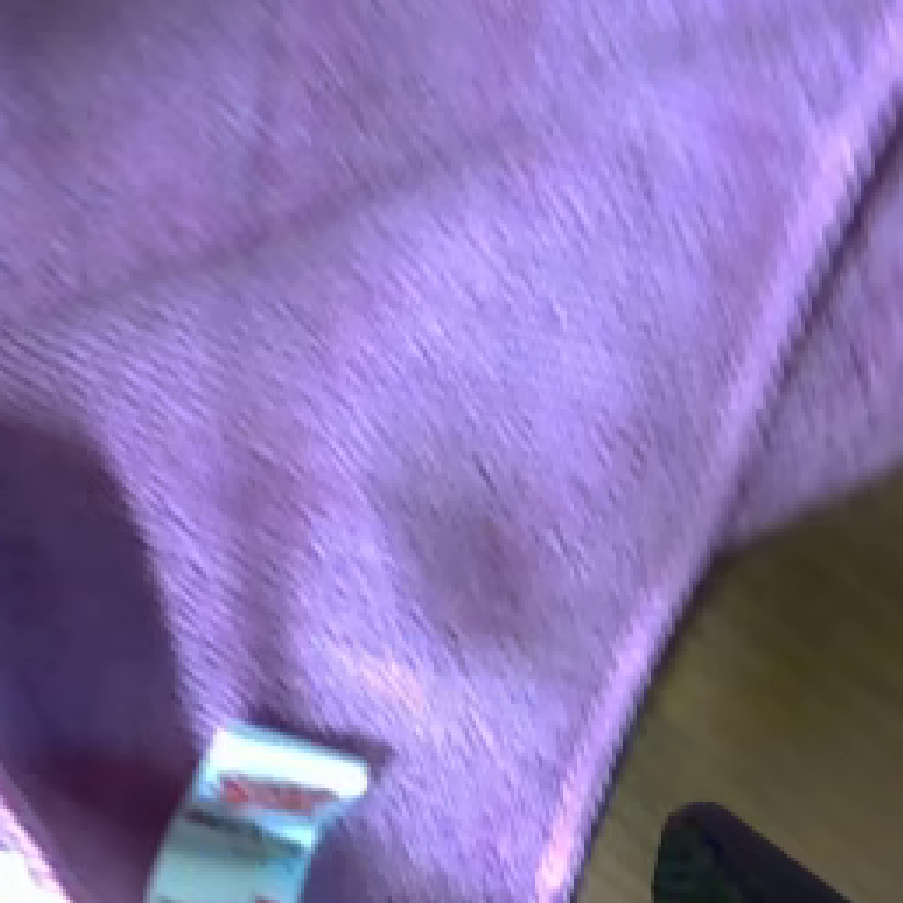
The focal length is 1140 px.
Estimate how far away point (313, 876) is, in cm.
16.1
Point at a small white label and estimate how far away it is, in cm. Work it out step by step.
Location: (278, 789)
Edges: (177, 818), (302, 873)
Span in pixels = sqrt((302 - 177)^2 + (873 - 818)^2) = 137 px
True span: about 1.9 cm
Distance from the camera = focal length * true span / span in pixels = 1140 * 1.9 / 137 = 15.8 cm
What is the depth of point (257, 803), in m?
0.161
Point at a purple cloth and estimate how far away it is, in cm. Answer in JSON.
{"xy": [306, 239], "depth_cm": 15.7}
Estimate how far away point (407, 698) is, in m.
0.158
